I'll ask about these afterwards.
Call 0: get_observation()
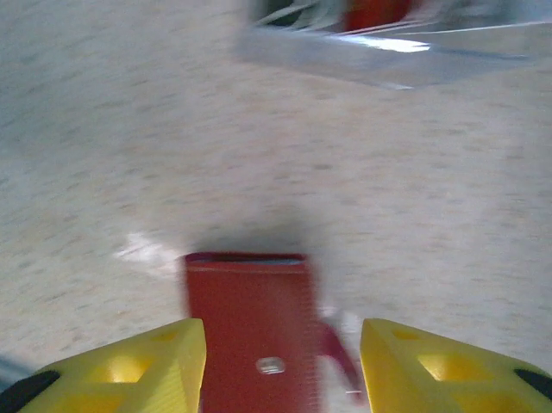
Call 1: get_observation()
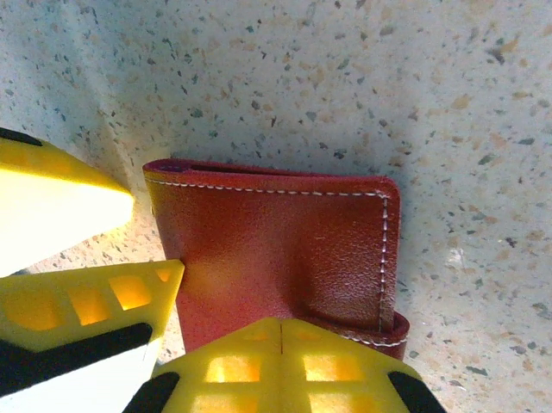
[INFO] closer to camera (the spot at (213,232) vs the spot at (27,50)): The spot at (213,232).
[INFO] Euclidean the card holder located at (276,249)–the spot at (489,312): 6.1 cm.
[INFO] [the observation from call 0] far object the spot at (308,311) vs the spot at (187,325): The spot at (308,311).
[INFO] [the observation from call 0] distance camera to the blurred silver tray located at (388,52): 17.0 cm.
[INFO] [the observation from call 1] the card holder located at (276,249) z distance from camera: 9.3 cm.
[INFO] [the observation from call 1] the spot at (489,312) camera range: 9.2 cm.
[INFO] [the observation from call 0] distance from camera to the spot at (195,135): 18.8 cm.
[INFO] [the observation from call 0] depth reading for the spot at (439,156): 17.6 cm.
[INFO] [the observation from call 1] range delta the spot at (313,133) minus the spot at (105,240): -6.0 cm.
